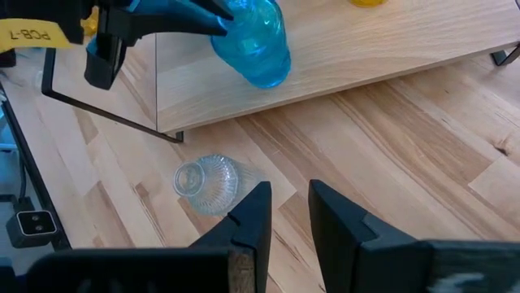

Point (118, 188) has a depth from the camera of 396 mm.
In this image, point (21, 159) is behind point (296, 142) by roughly 149 mm.
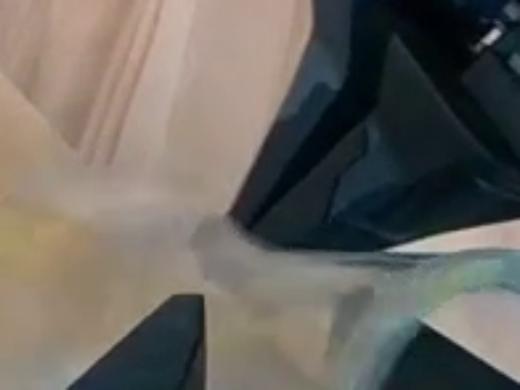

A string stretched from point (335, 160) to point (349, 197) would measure 8 mm.
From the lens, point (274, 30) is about 332 mm away.
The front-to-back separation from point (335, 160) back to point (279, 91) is 156 mm.
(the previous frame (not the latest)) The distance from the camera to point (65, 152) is 448 mm.
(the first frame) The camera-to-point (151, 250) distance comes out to 36 mm.
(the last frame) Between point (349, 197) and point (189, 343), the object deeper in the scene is point (349, 197).
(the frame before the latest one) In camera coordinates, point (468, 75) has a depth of 285 mm.
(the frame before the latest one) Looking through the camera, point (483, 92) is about 277 mm away.
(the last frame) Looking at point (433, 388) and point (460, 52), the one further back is point (460, 52).
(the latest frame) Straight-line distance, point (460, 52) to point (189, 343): 90 mm.
